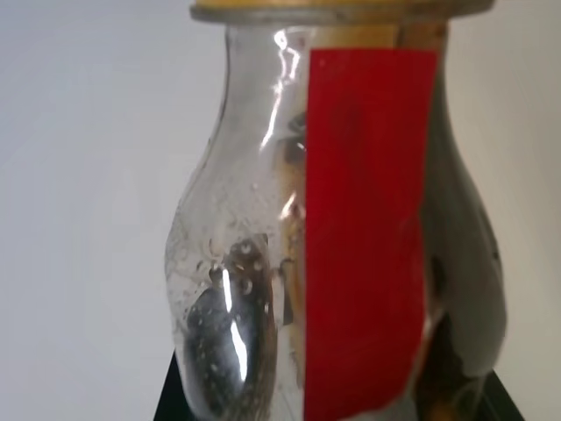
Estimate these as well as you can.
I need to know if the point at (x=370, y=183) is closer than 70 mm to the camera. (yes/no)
No.
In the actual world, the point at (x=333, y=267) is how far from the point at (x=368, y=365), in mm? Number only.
44
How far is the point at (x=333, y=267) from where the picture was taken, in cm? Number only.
10.6
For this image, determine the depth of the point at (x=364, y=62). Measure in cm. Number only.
15.4
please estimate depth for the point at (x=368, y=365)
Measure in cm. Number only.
6.3
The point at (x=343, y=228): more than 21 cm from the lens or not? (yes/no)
No.
